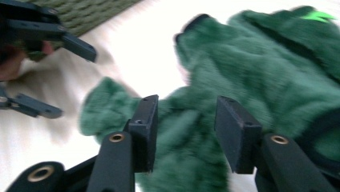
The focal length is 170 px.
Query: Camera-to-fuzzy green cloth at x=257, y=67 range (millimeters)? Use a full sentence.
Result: The camera is 136 millimetres from the fuzzy green cloth at x=257, y=67.
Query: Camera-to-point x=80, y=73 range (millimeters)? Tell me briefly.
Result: The camera is 242 millimetres from point x=80, y=73.
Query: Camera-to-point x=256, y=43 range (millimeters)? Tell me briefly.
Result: The camera is 152 millimetres from point x=256, y=43.
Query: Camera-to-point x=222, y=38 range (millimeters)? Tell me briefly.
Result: The camera is 165 millimetres from point x=222, y=38.
